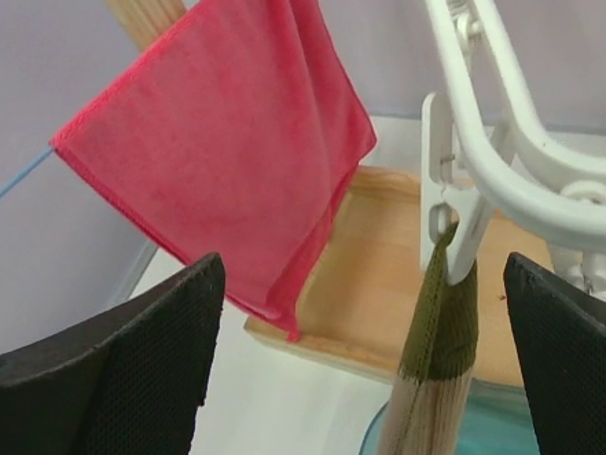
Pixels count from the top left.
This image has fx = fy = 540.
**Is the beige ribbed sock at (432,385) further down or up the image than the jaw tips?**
The beige ribbed sock at (432,385) is further down in the image.

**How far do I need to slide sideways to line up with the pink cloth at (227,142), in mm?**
Roughly 114 millimeters left for the pink cloth at (227,142).

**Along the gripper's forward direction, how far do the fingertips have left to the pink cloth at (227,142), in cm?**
Still 24 centimeters.

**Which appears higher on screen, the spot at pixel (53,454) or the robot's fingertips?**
The robot's fingertips are higher in the image.

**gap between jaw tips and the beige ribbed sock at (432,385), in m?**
roughly 0.05 meters

